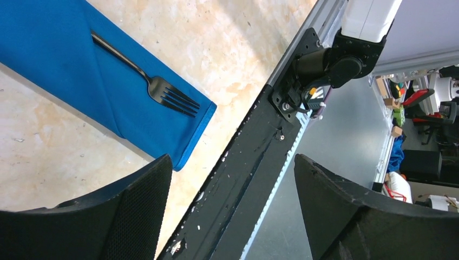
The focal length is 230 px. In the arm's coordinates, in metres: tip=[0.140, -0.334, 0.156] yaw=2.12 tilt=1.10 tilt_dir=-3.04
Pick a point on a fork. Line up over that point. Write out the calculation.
Fork: at (164, 93)
Where the gripper would land: (149, 153)
Error right in the picture ≈ 0.010 m
Error up in the picture ≈ 0.066 m
Picture right, in the arm's axes = (cos(yaw), sin(yaw)) = (cos(2.12), sin(2.12)) = (-0.522, 0.853)
Picture up, in the arm's axes = (-sin(yaw), cos(yaw)) = (-0.853, -0.522)
Move = error right * picture right + error up * picture up = 0.010 * (-0.522, 0.853) + 0.066 * (-0.853, -0.522) = (-0.062, -0.026) m
Goal = tip + move = (0.140, -0.334) + (-0.062, -0.026) = (0.078, -0.360) m
Length of the move = sqrt((-0.062)^2 + (-0.026)^2) = 0.067 m
Already lined up (within 0.02 m)? 0.067 >= 0.02, so no
